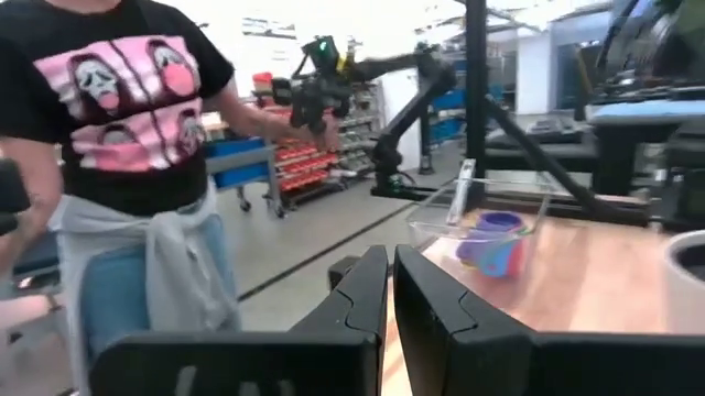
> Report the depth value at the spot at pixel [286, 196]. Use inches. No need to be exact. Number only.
145
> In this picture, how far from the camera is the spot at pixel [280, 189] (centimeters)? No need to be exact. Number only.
358
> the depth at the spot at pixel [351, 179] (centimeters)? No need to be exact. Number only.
418
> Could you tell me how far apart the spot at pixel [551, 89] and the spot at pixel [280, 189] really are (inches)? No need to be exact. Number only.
126
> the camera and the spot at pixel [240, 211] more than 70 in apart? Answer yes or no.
yes
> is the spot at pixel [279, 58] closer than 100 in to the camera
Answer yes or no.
no
